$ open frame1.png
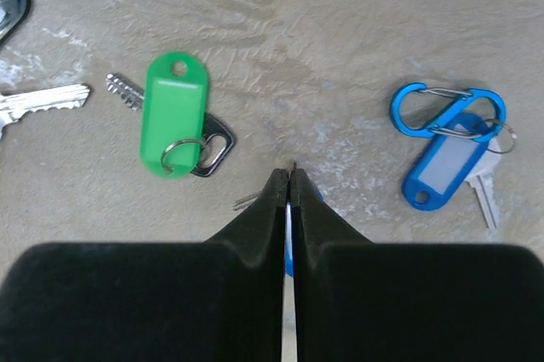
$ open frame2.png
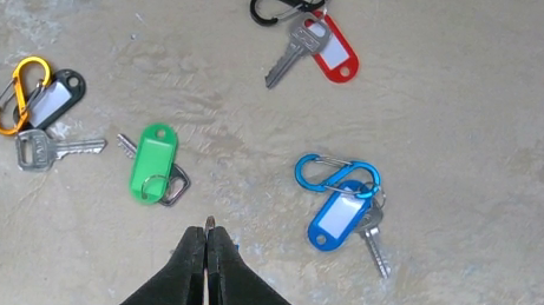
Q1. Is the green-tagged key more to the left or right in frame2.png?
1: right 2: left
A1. 2

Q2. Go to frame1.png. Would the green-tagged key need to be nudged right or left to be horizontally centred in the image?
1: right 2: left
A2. 1

